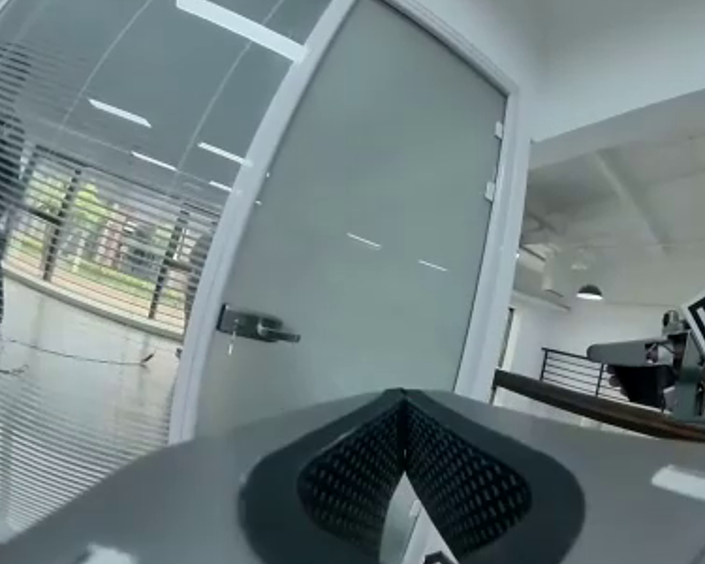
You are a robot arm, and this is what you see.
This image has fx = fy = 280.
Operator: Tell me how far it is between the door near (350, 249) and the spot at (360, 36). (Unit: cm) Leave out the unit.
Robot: 72.8
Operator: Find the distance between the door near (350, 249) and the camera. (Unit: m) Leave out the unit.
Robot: 0.821
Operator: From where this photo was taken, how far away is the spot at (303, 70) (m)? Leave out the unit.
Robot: 0.685
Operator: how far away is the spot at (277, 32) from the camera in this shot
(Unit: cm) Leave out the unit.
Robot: 64.2
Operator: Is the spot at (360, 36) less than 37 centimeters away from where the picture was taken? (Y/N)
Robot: N
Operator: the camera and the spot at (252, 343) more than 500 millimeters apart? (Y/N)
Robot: Y
